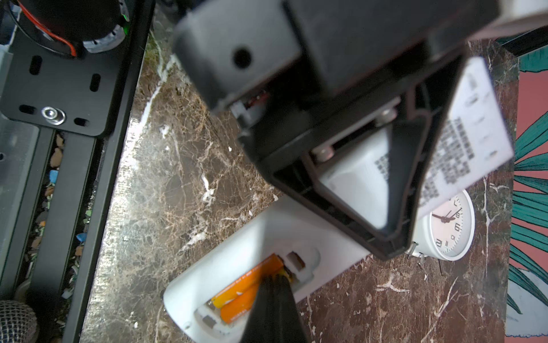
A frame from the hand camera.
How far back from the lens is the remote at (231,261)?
~94 mm
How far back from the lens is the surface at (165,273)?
~195 mm
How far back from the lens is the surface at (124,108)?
~187 mm
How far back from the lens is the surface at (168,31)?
~202 mm
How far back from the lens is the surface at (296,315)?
~67 mm
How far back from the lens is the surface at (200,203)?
~207 mm
